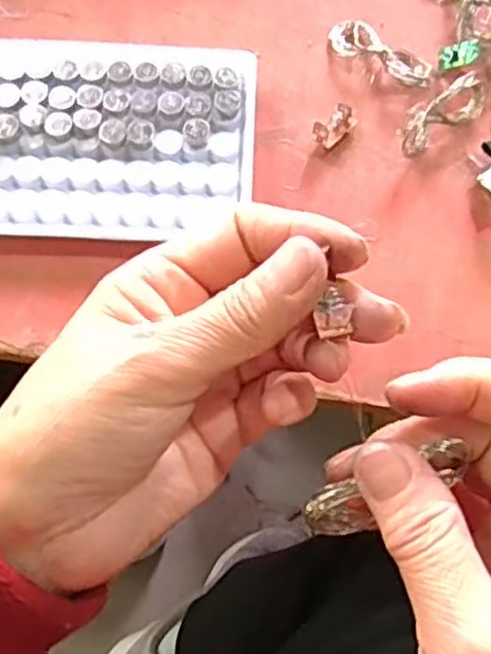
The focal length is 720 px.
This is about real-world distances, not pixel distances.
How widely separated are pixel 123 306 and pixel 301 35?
19.8 centimetres

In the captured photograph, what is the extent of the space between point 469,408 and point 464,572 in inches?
1.64

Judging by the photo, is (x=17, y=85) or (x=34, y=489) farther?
(x=17, y=85)

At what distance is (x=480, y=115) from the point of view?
327 millimetres

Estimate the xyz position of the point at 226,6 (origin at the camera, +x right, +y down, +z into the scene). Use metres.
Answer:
(-0.009, -0.154, 0.354)

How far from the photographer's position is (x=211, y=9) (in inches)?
13.94

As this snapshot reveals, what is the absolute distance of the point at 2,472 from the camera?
0.188m

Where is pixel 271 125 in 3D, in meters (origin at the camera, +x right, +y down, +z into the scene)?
(0.012, -0.090, 0.327)

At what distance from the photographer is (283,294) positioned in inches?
7.70

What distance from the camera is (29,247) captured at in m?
0.305

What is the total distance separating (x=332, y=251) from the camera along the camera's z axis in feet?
0.660

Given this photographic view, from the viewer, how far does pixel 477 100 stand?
1.076ft

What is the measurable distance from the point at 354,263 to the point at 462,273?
0.120 m

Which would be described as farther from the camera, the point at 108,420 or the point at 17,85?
the point at 17,85

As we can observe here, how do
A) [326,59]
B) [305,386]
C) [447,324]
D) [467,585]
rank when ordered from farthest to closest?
1. [326,59]
2. [447,324]
3. [305,386]
4. [467,585]

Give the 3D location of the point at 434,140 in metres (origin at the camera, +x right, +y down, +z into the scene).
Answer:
(0.085, -0.084, 0.325)

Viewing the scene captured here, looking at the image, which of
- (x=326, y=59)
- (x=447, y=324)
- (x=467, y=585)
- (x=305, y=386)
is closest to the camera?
(x=467, y=585)

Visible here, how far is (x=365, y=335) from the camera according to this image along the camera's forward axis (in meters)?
0.198

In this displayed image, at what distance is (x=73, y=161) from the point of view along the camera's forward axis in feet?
1.018

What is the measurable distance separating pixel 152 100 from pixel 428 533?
0.729 feet

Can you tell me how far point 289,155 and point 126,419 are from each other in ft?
0.571

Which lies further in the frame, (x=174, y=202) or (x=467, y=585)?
(x=174, y=202)

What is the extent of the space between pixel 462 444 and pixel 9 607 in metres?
0.129
